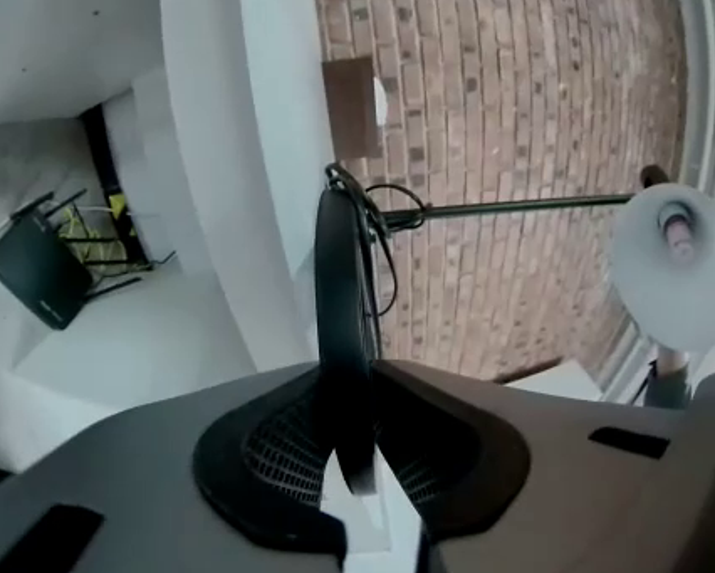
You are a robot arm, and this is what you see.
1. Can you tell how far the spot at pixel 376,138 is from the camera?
About 17.1in.
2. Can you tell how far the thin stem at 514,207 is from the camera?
About 7.9in.
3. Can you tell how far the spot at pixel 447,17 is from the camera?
About 15.4in.
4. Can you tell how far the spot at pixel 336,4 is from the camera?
About 14.4in.
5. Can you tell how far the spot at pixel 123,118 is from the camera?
About 16.0in.
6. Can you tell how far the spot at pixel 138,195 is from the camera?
About 21.0in.
